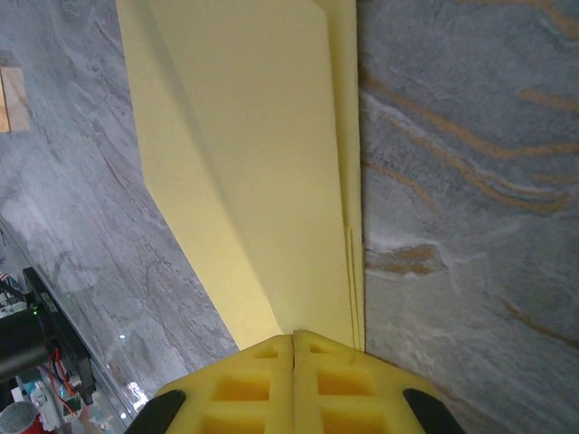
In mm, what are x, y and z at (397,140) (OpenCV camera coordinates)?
(19, -13, 61)

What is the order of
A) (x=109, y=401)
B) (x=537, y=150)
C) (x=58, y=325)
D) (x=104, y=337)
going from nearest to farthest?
1. (x=537, y=150)
2. (x=104, y=337)
3. (x=109, y=401)
4. (x=58, y=325)

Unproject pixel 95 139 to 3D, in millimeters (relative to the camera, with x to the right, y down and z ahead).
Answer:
(-92, -37, 166)

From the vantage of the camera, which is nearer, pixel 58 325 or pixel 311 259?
pixel 311 259

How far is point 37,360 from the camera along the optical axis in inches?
14.27

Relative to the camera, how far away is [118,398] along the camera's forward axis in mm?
277

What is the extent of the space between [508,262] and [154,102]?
0.354ft

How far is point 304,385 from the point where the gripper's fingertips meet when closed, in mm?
28

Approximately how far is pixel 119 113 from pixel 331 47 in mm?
108

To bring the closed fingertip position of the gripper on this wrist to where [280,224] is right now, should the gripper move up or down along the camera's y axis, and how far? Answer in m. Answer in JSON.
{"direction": "up", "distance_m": 0.034}

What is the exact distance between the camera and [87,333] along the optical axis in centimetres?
29.9

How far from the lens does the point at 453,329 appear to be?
0.063 m

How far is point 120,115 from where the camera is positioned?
0.456ft

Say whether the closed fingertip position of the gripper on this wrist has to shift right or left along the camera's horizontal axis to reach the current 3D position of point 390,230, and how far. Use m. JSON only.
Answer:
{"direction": "right", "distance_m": 0.018}

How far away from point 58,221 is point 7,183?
0.207 metres

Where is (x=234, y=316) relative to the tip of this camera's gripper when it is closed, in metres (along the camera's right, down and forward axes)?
(-0.019, -0.004, 0.020)

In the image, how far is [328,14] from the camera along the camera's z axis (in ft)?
0.201

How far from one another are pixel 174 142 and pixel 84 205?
12.9 centimetres

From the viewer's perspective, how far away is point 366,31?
0.060 meters

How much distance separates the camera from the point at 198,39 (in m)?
0.087

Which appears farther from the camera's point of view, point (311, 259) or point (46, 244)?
point (46, 244)

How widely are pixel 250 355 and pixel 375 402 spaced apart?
0.030m

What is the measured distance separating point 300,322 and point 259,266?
0.060ft

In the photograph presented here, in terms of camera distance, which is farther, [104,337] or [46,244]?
[46,244]

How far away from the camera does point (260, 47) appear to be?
0.237ft

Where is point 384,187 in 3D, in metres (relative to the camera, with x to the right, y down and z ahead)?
(0.017, -0.006, 0.066)

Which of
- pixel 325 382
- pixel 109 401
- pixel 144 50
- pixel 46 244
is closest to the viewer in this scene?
pixel 325 382
